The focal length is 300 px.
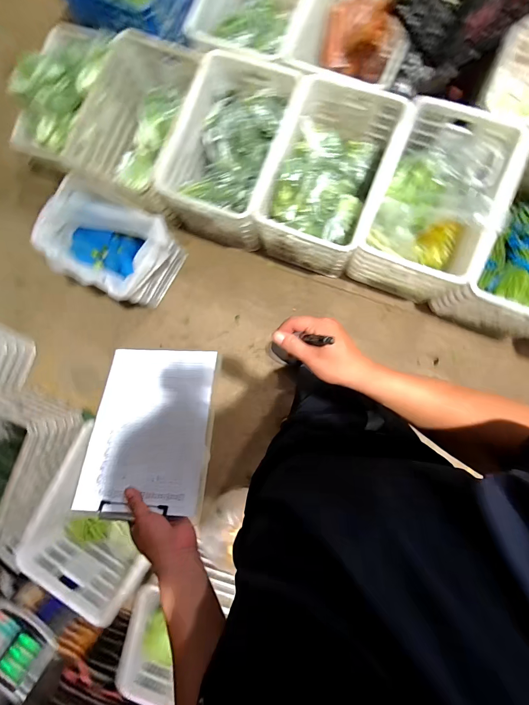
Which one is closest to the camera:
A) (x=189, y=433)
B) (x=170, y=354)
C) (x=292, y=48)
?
(x=189, y=433)

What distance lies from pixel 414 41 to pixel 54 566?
2.285m

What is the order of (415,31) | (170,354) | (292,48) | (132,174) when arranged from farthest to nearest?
1. (132,174)
2. (292,48)
3. (415,31)
4. (170,354)

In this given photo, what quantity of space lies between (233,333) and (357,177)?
850 mm

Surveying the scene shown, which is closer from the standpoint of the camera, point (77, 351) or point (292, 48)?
point (292, 48)

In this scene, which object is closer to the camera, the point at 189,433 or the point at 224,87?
the point at 189,433

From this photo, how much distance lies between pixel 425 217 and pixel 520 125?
363mm

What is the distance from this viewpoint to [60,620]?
1.118 meters

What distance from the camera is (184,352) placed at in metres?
0.606

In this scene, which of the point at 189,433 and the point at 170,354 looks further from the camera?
the point at 170,354

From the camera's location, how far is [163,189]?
3.837 feet

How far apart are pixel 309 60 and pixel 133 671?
7.995 feet

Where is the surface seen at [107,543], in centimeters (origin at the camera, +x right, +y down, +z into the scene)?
(-64.1, 78.1, 122.4)

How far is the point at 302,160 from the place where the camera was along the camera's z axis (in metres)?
1.100

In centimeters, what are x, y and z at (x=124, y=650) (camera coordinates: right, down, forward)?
(-49.3, 105.0, 105.5)

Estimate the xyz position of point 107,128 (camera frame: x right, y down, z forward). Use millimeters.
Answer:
(-625, -891, 1193)

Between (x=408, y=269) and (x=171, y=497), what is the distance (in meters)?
1.099

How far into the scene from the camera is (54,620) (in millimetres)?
1105

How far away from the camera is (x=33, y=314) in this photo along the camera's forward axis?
1436 millimetres

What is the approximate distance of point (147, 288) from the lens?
4.187ft

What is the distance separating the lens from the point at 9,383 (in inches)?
54.27

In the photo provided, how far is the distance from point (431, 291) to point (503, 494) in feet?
3.844

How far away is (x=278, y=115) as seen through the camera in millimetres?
1190
